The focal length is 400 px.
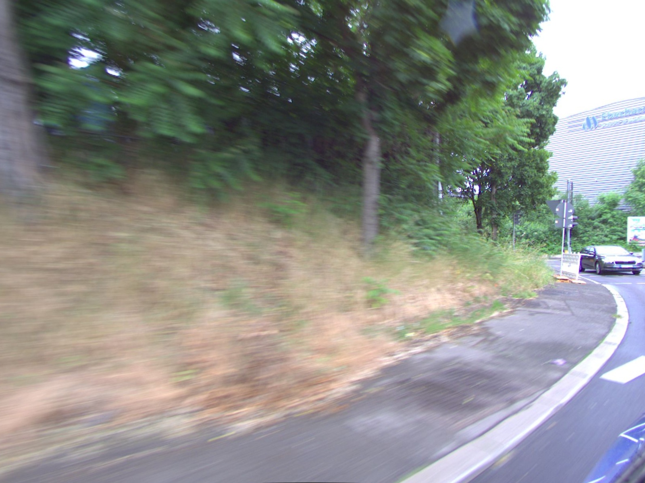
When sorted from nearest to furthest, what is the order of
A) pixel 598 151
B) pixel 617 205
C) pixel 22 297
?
1. pixel 22 297
2. pixel 617 205
3. pixel 598 151

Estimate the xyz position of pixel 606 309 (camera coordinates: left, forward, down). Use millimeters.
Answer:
(-6244, 8982, 1440)

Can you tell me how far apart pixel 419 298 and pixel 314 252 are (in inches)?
81.0

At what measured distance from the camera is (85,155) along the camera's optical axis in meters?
5.60

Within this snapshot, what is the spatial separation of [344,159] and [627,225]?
45.7 m

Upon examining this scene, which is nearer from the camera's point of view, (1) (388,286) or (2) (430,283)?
(1) (388,286)

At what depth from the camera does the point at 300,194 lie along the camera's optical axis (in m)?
6.99

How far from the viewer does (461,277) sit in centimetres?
889

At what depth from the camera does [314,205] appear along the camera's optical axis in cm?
758

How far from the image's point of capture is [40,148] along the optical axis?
4.77 metres

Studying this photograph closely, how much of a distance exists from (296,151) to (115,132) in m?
3.40

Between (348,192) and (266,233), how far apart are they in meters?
3.04

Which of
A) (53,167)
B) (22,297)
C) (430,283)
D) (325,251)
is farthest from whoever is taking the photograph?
(430,283)

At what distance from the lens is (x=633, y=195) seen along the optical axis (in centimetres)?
4348

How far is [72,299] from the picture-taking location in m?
3.71

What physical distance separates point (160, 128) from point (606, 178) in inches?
2371

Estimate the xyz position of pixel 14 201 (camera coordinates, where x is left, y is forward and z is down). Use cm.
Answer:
(351, 446, -45)

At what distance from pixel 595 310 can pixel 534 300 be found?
125cm

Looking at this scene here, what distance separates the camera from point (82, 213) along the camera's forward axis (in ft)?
15.9

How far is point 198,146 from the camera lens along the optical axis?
693 cm

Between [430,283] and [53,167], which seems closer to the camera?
[53,167]

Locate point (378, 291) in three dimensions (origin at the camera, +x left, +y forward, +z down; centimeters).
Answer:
(-89, 638, 76)

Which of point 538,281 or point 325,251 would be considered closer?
point 325,251
